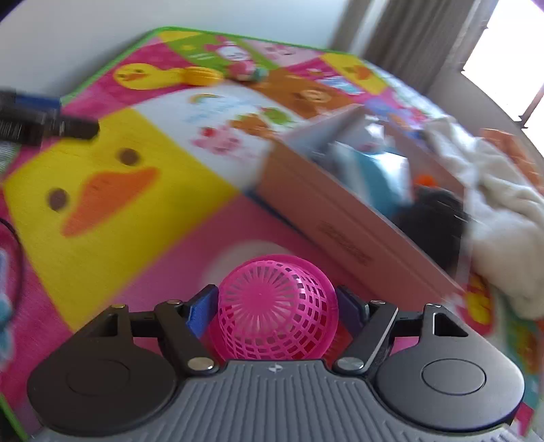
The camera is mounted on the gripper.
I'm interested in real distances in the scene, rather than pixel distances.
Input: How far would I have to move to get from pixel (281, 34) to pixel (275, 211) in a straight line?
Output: 0.839 m.
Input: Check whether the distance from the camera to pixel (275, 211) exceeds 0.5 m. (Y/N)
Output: N.
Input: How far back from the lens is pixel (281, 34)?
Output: 0.716 m.
